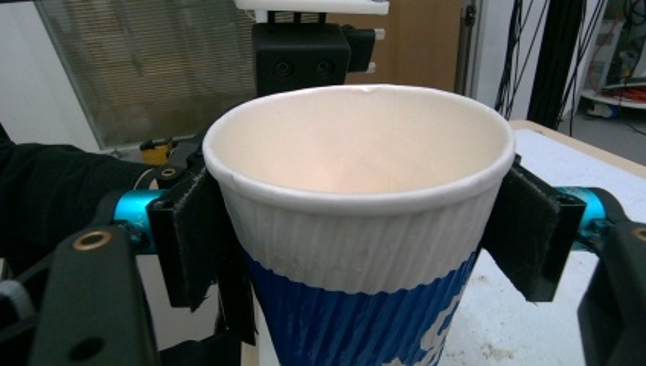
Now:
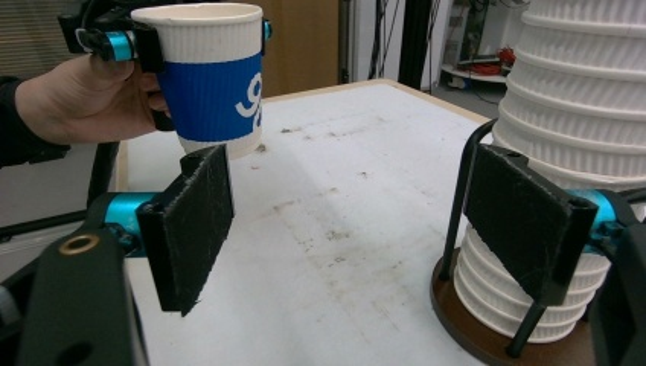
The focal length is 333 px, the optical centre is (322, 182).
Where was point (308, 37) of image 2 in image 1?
[424, 64]
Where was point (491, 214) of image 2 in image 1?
on the gripper
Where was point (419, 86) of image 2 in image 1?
[555, 119]
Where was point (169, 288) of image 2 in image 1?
on the gripper
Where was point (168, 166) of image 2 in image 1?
hidden
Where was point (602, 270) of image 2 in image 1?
out of view
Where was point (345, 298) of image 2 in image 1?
out of view
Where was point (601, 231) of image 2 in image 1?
on the gripper
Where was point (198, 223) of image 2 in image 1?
on the gripper
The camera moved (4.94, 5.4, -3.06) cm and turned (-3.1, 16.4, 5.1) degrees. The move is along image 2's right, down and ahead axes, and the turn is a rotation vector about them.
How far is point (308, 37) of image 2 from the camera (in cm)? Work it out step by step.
In image 1: (424, 64)
Lens distortion: small
Without the rotation = (424, 64) rotated by (3.1, -16.4, -5.1) degrees = (316, 44)
Disparity in x = 316 − 308 = 8 px, too small to triangulate
Depth ≈ 189.9 cm
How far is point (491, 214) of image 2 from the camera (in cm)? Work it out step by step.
In image 1: it moves with the camera, so can't triangulate
Depth ≈ 9.8 cm
